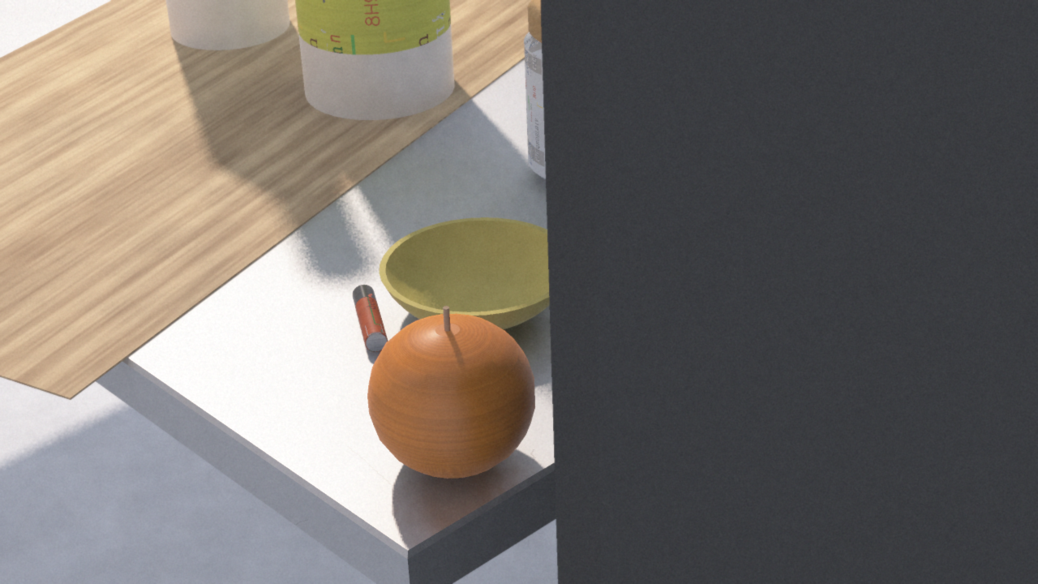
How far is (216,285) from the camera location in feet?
2.784

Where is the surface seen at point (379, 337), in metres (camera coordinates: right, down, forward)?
(-0.062, 0.020, 0.791)

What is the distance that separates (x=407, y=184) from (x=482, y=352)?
0.877 feet

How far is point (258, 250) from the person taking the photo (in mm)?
877

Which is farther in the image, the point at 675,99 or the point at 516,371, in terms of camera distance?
the point at 516,371

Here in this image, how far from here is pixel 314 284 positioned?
0.849 meters

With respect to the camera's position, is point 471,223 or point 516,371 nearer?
point 516,371

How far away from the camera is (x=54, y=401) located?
1870mm

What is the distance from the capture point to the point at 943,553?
2.408 feet

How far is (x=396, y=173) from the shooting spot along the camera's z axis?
0.946 meters

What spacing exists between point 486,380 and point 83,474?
1.168 meters

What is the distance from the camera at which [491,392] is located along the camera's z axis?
679 millimetres

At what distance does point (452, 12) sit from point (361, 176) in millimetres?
232

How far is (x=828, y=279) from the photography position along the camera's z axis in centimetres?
59.3

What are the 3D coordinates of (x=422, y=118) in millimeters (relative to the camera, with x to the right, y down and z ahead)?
(-54, -98, 1002)

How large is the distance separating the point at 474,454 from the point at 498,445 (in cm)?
1.0

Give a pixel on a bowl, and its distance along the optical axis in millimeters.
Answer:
(471, 270), 845 millimeters

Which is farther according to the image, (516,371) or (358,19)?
(358,19)
